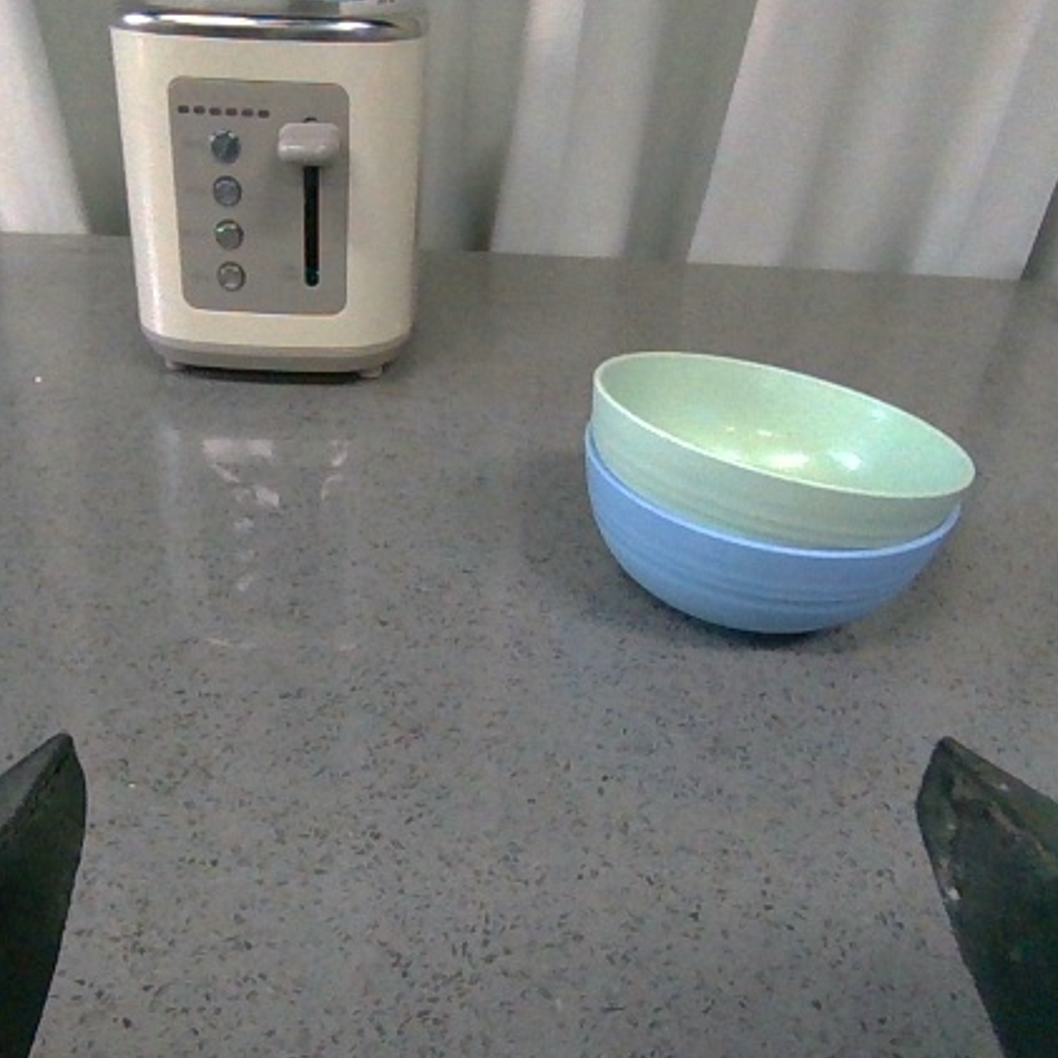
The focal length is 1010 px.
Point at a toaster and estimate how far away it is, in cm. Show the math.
Pixel: (267, 94)
Endpoints: (127, 169), (418, 179)
Span in the image = sqrt((418 - 127)^2 + (179 - 169)^2) = 291 px
Physical span: about 14.4 cm
Depth = focal length * physical span / span in the image = 1010 * 14.4 / 291 = 50.0 cm
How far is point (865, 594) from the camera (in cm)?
34.0
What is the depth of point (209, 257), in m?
0.509
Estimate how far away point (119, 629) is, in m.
0.364
